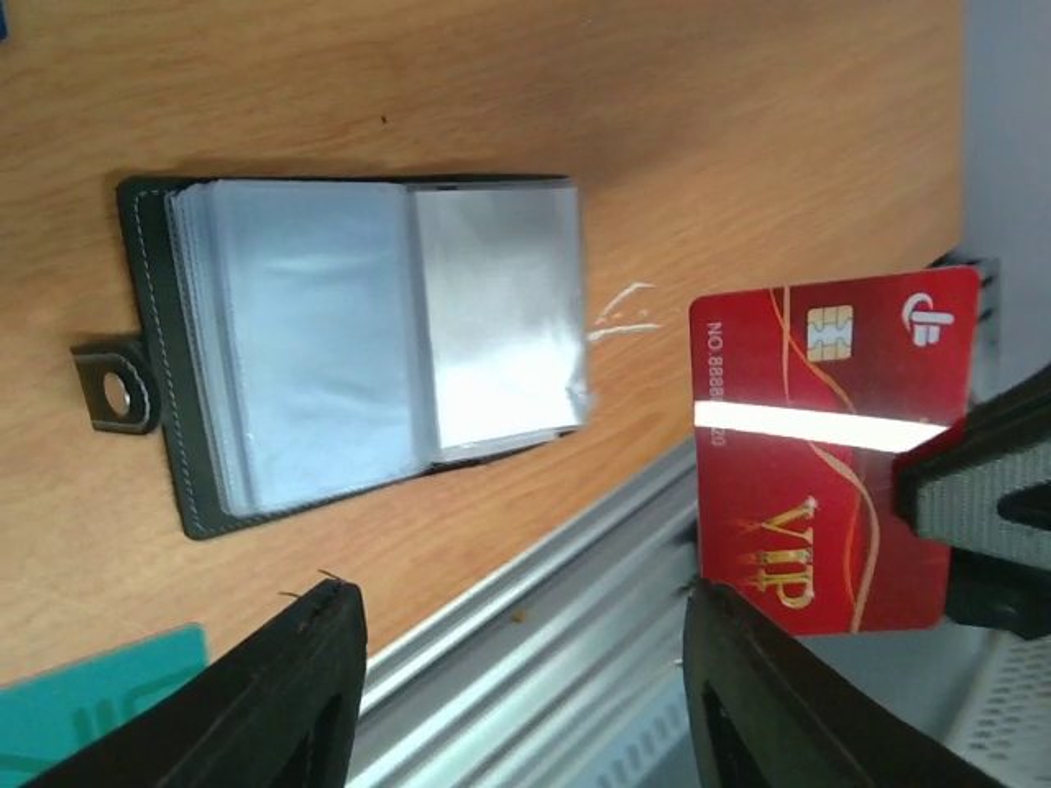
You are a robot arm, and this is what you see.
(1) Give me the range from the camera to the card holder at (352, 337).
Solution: 0.198 m
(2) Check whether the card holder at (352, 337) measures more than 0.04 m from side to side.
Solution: yes
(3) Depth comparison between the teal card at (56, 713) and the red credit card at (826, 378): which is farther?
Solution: the teal card
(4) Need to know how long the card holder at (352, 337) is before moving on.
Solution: 0.160 m
